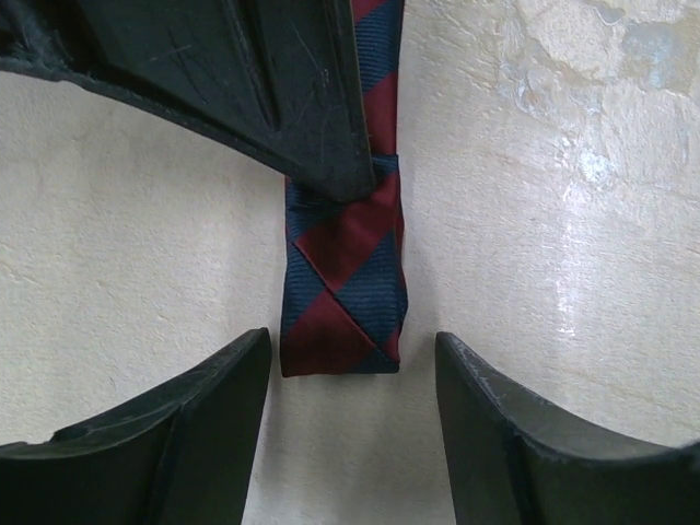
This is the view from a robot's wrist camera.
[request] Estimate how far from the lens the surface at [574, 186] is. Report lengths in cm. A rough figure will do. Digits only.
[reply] 15
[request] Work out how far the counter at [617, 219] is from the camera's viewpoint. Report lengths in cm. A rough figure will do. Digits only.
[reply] 15
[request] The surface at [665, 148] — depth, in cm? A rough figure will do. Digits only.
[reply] 15
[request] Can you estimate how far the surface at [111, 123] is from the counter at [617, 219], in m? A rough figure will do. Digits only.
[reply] 0.18
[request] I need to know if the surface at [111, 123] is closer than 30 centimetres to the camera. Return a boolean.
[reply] true
